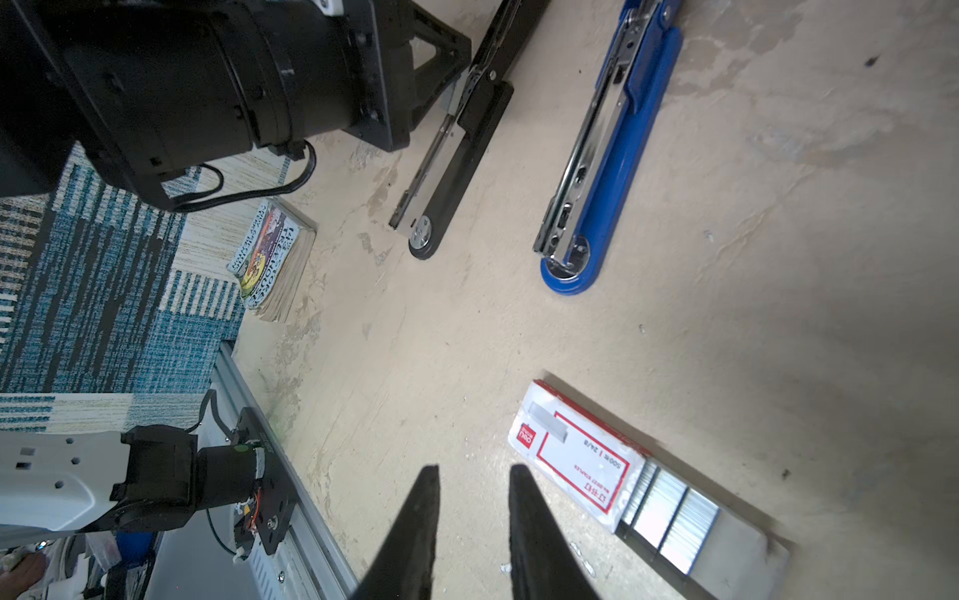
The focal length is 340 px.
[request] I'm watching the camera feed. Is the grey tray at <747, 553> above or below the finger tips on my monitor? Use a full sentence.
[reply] The grey tray at <747, 553> appears below the finger tips in the picture.
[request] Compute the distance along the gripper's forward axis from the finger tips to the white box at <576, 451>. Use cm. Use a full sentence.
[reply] The fingertips would draw level with the white box at <576, 451> after a forward move of 6 centimetres.
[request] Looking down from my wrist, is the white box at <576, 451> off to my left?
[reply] Nope
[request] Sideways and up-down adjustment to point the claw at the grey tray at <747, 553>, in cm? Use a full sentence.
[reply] The end effector points straight at the grey tray at <747, 553> after shifting 11 centimetres to the right and 6 centimetres down.
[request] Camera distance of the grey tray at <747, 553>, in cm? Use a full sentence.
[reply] Along the camera's viewing axis, the grey tray at <747, 553> is 14 centimetres out.
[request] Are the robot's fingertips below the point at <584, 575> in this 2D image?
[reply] Nope.
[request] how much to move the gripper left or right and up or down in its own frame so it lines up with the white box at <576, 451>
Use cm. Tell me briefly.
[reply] You'd move 6 centimetres to the right and 6 centimetres down.
